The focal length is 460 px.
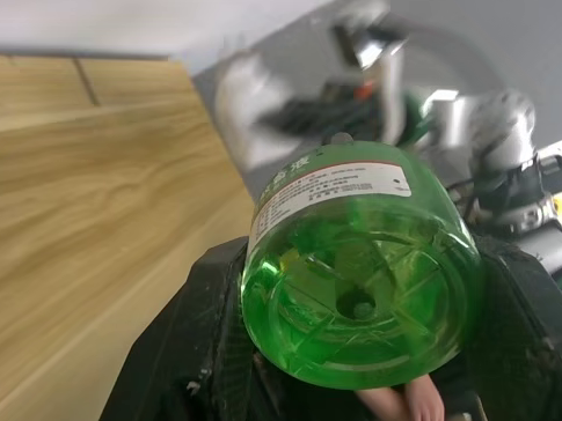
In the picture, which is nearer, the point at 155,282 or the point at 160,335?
the point at 160,335

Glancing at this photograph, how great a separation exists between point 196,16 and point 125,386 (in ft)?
1.641

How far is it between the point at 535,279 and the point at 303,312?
0.039 meters

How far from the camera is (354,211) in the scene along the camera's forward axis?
0.071 metres

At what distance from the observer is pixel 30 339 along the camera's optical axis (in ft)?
0.860

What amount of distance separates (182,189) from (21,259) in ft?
0.710

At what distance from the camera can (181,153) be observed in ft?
1.699

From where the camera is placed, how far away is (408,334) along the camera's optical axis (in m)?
0.080

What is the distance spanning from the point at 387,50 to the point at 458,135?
91 mm

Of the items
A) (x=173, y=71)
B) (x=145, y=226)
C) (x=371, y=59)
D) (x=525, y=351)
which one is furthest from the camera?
(x=173, y=71)

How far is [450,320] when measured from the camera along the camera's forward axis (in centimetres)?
7.7

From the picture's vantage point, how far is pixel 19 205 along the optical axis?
0.968 feet

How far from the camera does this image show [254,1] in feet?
1.814

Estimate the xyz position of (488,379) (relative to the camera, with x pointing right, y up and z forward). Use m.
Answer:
(0.034, -0.028, 0.073)

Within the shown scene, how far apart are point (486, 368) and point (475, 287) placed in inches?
0.55

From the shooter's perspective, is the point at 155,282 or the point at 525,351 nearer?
the point at 525,351

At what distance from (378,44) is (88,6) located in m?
0.218

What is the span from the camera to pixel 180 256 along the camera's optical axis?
42.5 cm

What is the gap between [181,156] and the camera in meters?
0.515

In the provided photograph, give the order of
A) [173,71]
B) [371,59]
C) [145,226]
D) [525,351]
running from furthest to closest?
[173,71]
[145,226]
[371,59]
[525,351]

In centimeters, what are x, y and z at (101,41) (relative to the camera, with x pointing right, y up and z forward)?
(-16.5, 15.7, 43.3)

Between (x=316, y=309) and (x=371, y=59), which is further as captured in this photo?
(x=371, y=59)

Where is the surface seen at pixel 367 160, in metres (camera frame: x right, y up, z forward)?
(0.016, 0.009, 0.083)
